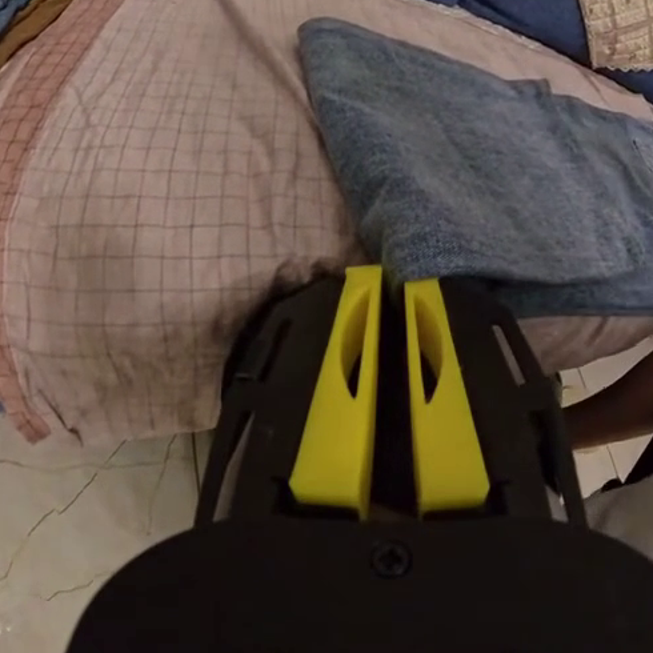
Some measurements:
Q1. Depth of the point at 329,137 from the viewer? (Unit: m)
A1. About 0.375m from the camera.

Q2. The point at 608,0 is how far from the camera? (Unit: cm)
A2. I'd say 74.2cm.

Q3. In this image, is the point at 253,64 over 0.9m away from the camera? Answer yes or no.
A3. No.

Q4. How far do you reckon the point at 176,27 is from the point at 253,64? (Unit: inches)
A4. Approximately 6.7in.

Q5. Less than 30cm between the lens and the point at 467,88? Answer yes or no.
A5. No.

